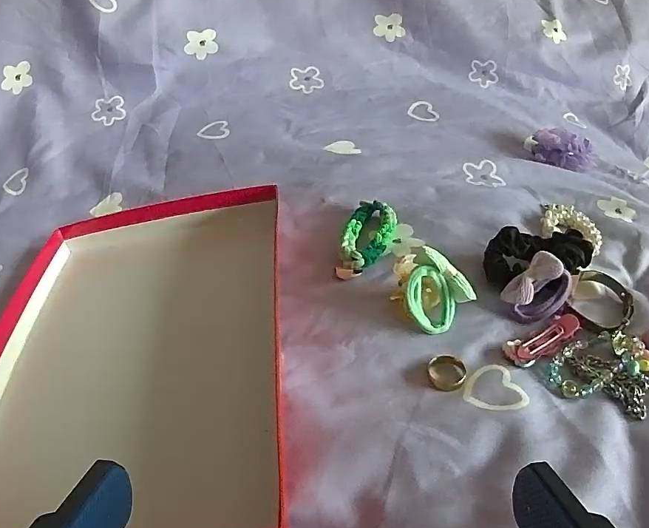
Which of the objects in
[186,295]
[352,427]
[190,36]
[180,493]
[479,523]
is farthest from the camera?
[190,36]

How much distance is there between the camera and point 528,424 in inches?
8.22

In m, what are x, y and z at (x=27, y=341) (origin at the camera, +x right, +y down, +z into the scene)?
(-0.224, 0.050, 0.289)

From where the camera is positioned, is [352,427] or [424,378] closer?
[352,427]

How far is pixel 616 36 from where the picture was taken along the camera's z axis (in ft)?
1.784

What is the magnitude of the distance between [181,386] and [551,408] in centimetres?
21.0

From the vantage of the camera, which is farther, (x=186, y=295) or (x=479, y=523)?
(x=186, y=295)

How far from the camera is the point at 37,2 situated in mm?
414

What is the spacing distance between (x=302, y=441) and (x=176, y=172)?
32.5cm

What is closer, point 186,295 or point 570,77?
point 186,295

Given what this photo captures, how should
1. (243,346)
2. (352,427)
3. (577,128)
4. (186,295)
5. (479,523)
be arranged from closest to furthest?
(479,523)
(352,427)
(243,346)
(186,295)
(577,128)

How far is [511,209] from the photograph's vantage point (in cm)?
37.5

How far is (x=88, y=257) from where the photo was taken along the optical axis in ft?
1.193

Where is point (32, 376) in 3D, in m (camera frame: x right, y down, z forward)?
(-0.203, 0.070, 0.263)

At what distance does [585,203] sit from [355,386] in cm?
31.4

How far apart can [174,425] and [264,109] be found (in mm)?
391

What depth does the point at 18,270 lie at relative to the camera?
348 mm

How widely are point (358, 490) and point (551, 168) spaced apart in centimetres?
39.7

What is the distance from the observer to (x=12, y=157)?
1.464 ft

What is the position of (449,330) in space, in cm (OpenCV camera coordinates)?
(7.8, 4.0, 27.4)

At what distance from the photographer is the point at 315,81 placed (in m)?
0.542

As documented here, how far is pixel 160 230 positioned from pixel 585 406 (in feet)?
1.130

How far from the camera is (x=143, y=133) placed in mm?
485
